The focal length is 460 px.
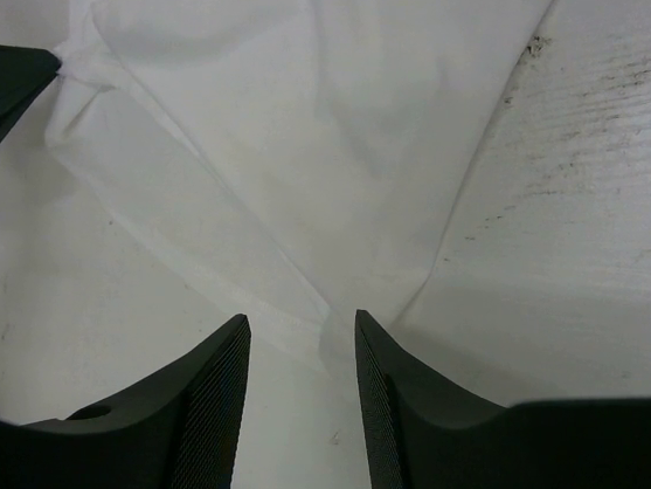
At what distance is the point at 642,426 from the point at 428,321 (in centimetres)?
14.8

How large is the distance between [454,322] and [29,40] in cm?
39.8

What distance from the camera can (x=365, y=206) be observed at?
0.637 ft

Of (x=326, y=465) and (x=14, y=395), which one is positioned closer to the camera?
(x=326, y=465)

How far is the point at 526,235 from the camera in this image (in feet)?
0.519

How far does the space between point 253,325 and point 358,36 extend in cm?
14.2

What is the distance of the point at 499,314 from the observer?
16.3 centimetres

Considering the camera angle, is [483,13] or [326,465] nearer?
[483,13]

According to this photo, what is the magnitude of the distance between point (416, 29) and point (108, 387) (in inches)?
11.39

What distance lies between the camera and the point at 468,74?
0.556 feet

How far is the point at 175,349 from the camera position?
0.873ft

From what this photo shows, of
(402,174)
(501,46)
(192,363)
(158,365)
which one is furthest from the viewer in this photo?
(158,365)

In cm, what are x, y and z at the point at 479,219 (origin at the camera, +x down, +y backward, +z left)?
(-0.9, -16.7, -5.6)

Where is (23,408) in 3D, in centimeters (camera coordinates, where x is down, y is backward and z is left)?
(14.3, -38.6, 26.3)

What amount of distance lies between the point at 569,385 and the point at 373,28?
0.154 m

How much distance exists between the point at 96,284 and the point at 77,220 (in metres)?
0.051

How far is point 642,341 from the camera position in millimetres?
139

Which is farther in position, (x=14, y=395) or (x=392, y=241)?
(x=14, y=395)

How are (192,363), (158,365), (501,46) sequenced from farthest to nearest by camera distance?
(158,365)
(501,46)
(192,363)

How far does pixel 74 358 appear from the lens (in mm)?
335

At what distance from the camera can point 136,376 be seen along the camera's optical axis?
11.40 inches

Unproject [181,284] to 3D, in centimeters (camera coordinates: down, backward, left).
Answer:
(2.3, -26.3, 8.3)

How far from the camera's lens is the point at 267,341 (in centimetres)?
22.6
